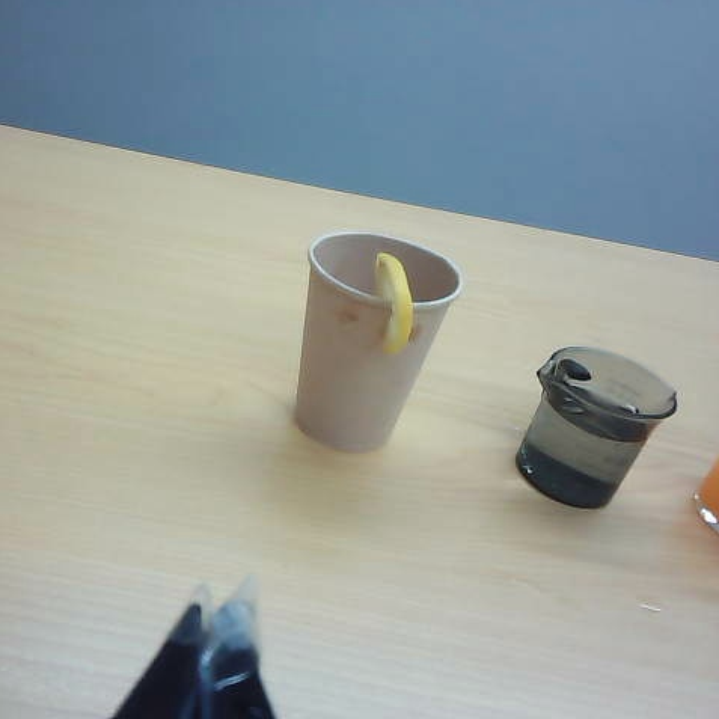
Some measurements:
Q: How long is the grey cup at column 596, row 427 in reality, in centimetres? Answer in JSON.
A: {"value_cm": 8.4}
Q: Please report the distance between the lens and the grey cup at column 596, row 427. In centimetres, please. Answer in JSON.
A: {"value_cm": 31.8}
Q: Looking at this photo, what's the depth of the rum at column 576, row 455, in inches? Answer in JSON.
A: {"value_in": 12.9}
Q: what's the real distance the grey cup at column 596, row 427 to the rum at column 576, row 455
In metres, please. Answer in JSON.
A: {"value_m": 0.019}
